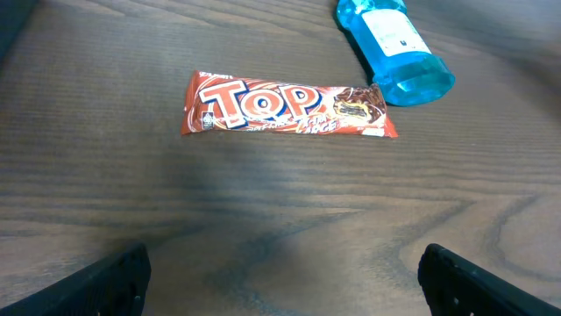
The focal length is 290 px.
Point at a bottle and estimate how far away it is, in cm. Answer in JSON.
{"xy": [414, 77], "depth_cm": 24.7}
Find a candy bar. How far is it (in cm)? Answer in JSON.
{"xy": [232, 104], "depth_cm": 20.7}
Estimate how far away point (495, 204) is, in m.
0.252
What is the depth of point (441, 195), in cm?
24.1
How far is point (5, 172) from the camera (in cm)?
16.4
